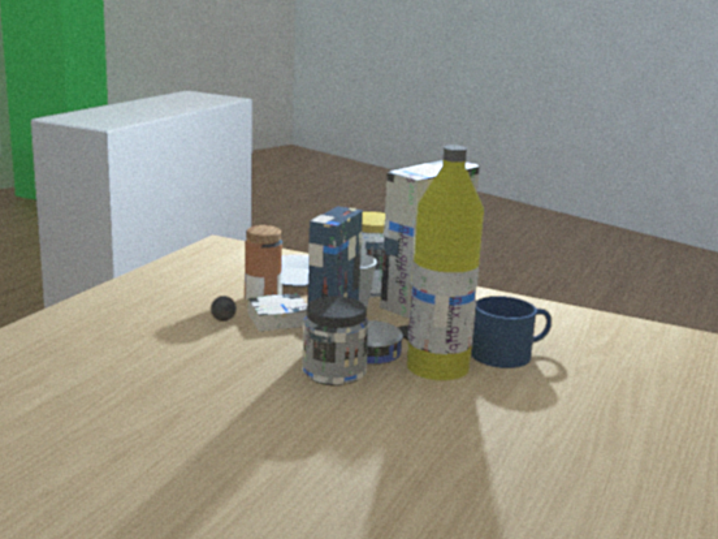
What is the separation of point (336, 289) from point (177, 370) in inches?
9.41

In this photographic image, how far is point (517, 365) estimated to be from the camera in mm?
1268

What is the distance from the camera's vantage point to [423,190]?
136.6cm

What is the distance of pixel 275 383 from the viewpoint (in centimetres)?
119.4

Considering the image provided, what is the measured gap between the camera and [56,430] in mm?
1058

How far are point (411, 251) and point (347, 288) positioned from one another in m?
0.152

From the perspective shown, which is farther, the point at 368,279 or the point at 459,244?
the point at 368,279

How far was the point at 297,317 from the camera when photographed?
136.5 centimetres

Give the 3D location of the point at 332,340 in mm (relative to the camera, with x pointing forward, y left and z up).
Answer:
(1166, 34, -91)

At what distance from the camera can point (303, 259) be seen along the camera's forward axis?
5.346 ft

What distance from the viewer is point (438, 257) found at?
1.166 meters

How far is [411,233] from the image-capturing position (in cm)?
138.0

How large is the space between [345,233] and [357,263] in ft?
0.243

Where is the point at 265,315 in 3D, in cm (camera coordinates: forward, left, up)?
(134.6, 13.8, -6.9)

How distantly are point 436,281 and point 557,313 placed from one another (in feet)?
1.237

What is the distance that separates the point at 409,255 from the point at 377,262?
0.321 ft

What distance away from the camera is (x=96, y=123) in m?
2.369

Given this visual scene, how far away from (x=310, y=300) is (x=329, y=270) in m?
0.057

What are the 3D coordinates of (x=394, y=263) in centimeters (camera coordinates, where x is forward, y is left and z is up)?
(141.8, -5.6, 0.9)
